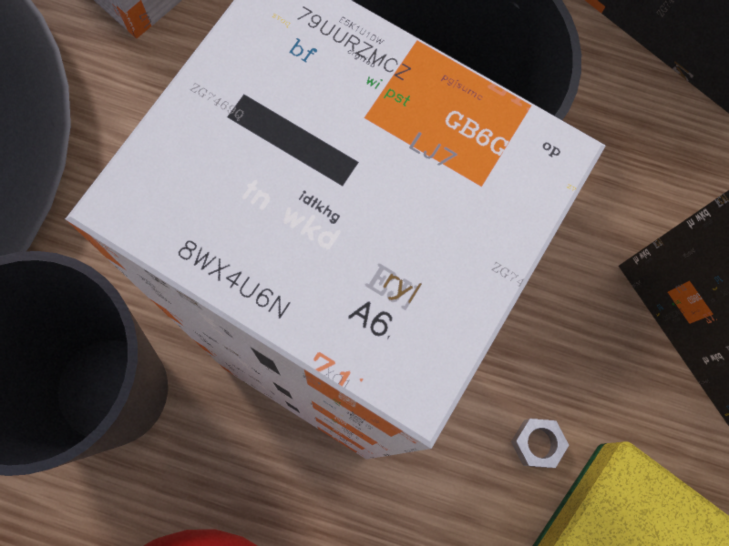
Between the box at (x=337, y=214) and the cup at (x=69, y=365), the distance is 9.1 inches.
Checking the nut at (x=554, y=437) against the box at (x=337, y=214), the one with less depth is the box.
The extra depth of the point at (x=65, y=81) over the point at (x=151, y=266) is 8.2 inches.
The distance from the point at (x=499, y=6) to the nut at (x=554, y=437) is 6.9 inches.
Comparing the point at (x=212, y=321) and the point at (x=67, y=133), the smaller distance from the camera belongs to the point at (x=212, y=321).
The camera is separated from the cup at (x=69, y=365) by 12.5 inches.
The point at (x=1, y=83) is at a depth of 13.5 inches.
